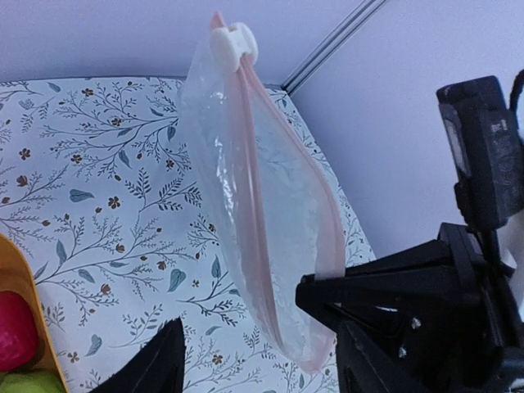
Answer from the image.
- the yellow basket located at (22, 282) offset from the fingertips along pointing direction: 7 cm
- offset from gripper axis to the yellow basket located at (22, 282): Left: 23 cm, then down: 7 cm
